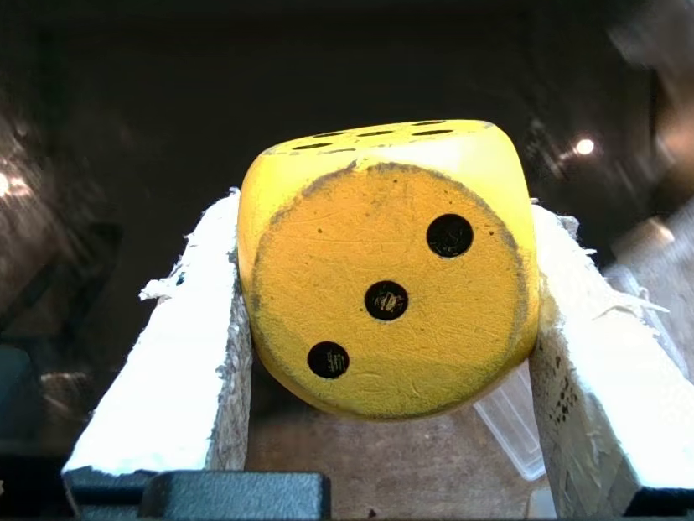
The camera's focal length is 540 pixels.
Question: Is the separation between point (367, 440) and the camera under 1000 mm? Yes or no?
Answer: yes

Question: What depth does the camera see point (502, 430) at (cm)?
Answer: 77.7 cm

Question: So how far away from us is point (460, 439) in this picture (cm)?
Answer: 77.8 cm

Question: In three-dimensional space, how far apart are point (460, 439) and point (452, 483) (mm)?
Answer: 72 mm

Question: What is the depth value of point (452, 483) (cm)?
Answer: 79.4 cm

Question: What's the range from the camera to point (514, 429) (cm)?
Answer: 77.4 cm

